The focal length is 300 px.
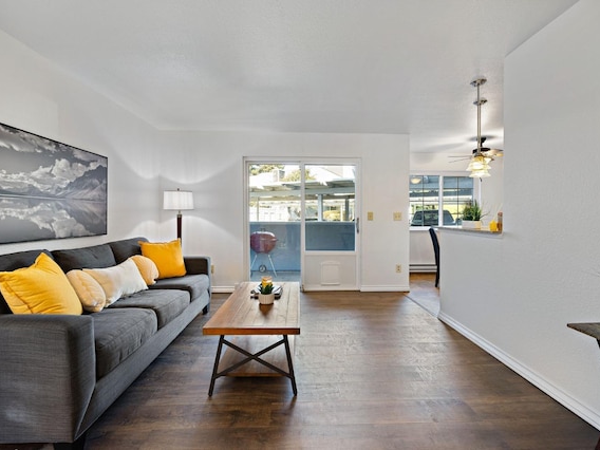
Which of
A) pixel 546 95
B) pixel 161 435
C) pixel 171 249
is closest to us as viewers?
pixel 161 435

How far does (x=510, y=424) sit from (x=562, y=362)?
0.56 metres

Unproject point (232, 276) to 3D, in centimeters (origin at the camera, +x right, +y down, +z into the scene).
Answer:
(-102, 77, 455)

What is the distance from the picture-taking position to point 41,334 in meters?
1.38

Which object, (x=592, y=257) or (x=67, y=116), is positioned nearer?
(x=592, y=257)

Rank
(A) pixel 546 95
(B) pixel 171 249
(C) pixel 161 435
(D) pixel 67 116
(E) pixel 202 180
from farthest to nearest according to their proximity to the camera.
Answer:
(E) pixel 202 180, (B) pixel 171 249, (D) pixel 67 116, (A) pixel 546 95, (C) pixel 161 435

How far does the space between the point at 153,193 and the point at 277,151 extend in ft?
6.20

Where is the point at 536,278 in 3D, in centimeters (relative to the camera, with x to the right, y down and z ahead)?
(165, 37, 208)

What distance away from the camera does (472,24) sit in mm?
1995

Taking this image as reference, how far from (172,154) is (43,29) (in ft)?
8.00

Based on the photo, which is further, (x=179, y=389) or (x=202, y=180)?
(x=202, y=180)

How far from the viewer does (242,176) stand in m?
4.53

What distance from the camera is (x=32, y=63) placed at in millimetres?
2322

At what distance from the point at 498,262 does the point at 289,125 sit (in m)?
2.99

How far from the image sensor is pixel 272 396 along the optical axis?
1.95 meters

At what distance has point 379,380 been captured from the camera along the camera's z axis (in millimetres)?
2122

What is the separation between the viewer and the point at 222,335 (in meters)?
1.95

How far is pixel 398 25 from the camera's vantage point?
1994 millimetres

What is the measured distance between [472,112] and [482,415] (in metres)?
3.33

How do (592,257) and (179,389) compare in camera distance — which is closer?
(592,257)

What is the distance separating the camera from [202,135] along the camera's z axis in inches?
177

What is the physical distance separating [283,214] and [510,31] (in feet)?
11.1

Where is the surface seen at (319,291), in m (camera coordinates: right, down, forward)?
(0.30, 1.03, 4.66)
